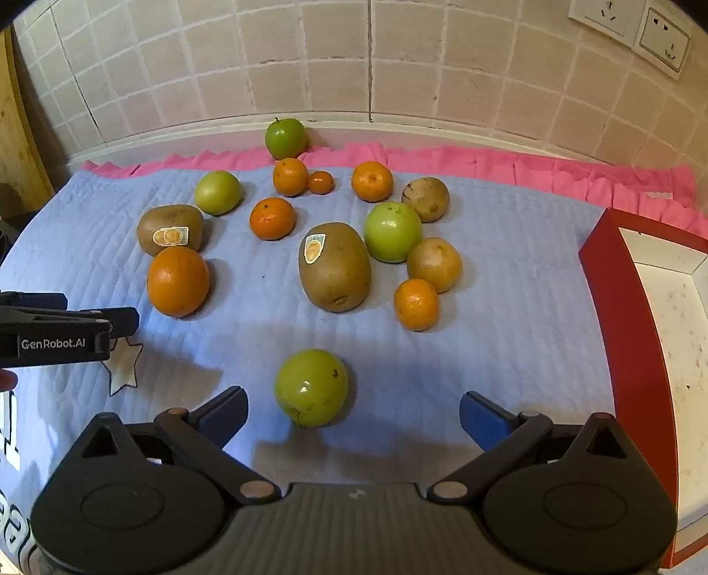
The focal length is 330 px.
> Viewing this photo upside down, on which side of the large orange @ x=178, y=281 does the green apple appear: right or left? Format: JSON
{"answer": "left"}
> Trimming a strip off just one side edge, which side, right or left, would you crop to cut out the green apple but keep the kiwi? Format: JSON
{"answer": "right"}
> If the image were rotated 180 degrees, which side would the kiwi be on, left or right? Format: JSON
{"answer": "right"}
